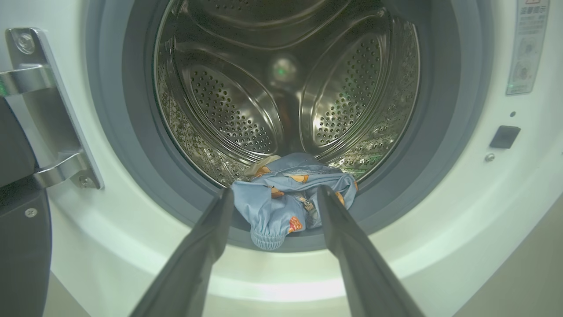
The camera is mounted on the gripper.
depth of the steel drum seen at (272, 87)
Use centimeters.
Measured from the camera, the steel drum seen at (272, 87) is 51.0 cm away.
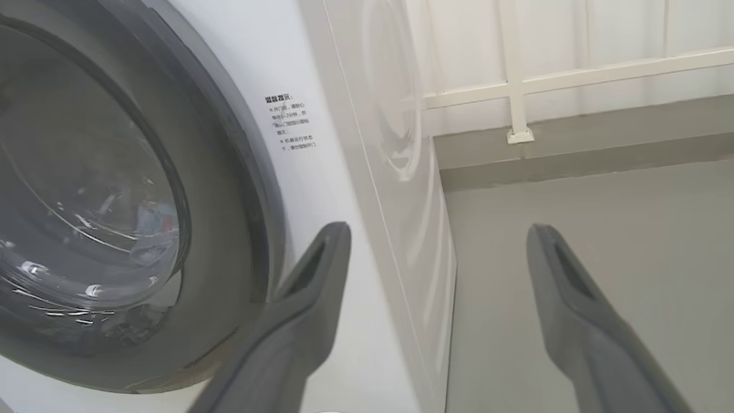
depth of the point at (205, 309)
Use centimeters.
Measured from the camera, the point at (205, 309) is 45.0 cm away.
